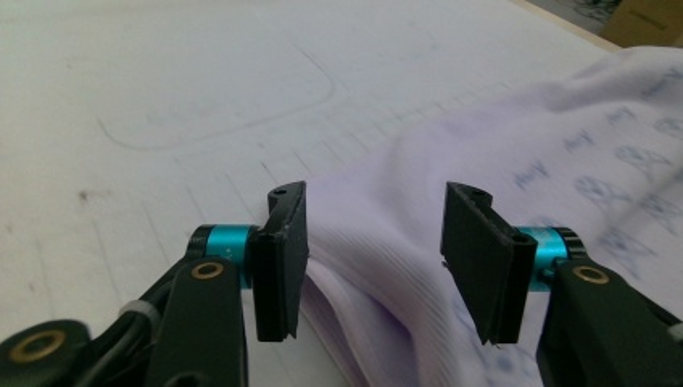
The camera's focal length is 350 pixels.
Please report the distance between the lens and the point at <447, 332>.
Estimated at 105 millimeters.
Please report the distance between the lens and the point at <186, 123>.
Estimated at 197 millimeters.
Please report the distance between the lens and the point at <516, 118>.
Estimated at 240 millimeters.
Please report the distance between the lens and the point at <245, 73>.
Estimated at 240 millimeters.
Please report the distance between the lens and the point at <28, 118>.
Estimated at 180 millimeters.
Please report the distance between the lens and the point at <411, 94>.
Estimated at 255 millimeters.
